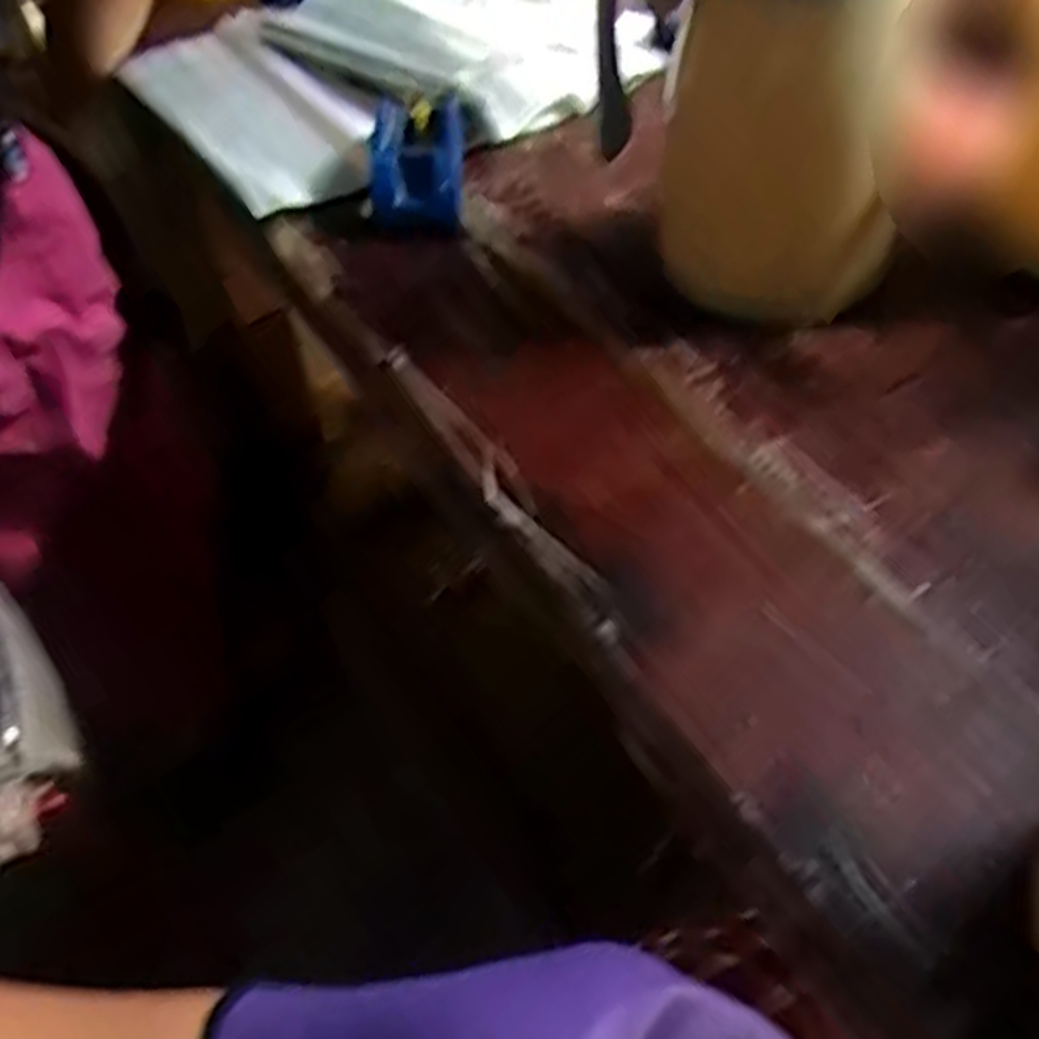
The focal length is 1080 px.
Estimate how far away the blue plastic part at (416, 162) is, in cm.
71.4
